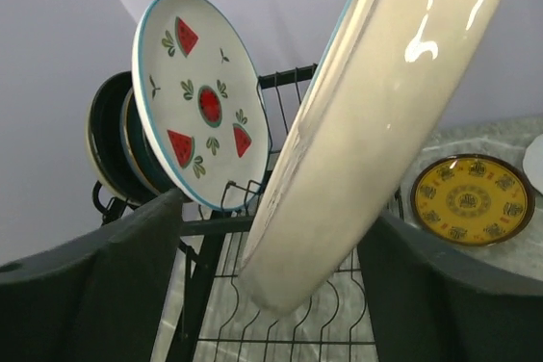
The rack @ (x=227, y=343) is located 41.5 centimeters from the end effector's fingertips.
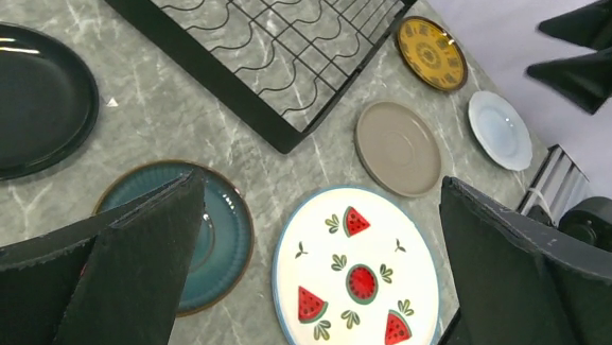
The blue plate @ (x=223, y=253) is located 27.6 centimeters from the end effector's fingertips.
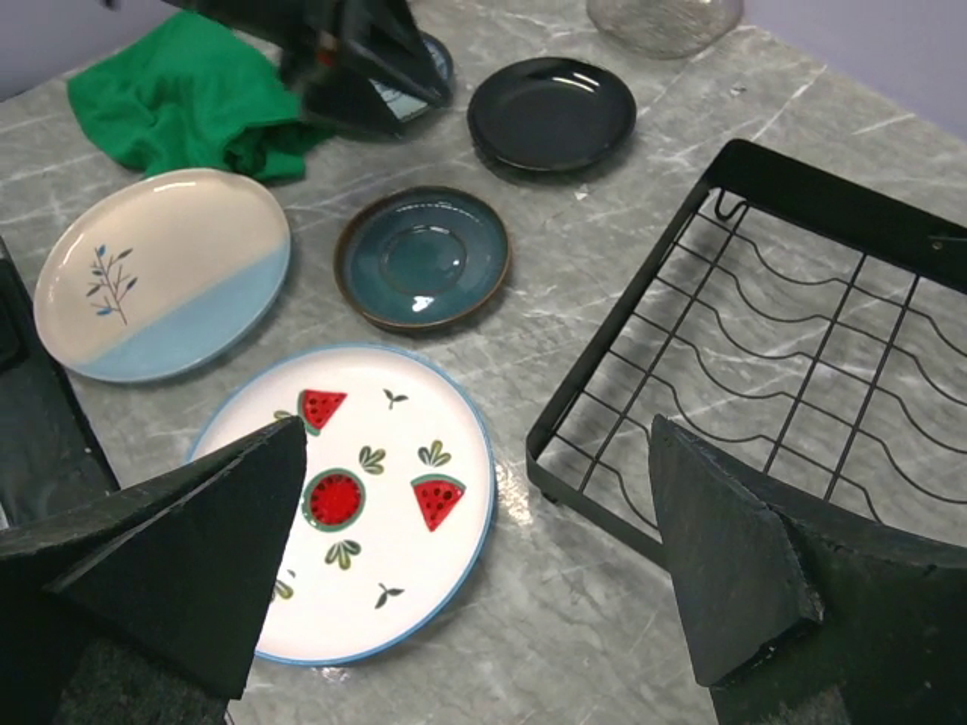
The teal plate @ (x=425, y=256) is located 34.9 centimeters from the end effector's fingertips.
